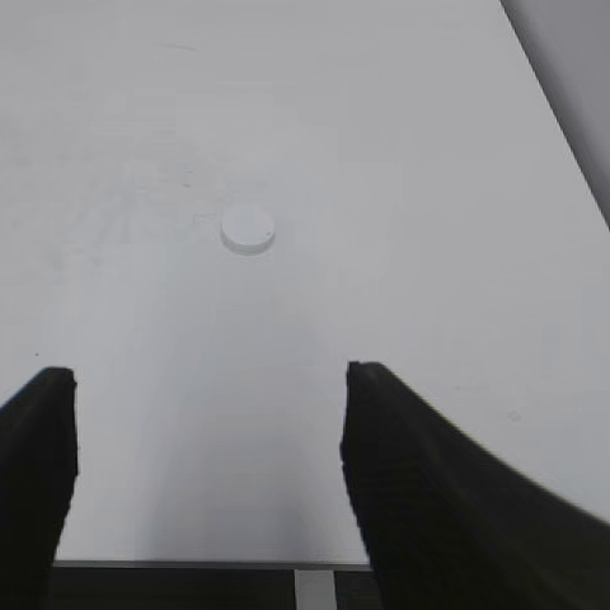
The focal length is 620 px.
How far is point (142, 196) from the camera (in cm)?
47.0
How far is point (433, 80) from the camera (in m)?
0.571
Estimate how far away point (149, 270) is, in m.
0.429
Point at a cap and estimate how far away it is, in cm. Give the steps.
Position in the image: (248, 229)
Endpoints: (220, 229), (275, 229)
Size in the image = 275 − 220 = 55 px
Physical size ≈ 3.9 cm
Distance = focal length × physical size ÷ size in the image = 620 × 3.9 ÷ 55 = 44.0 cm
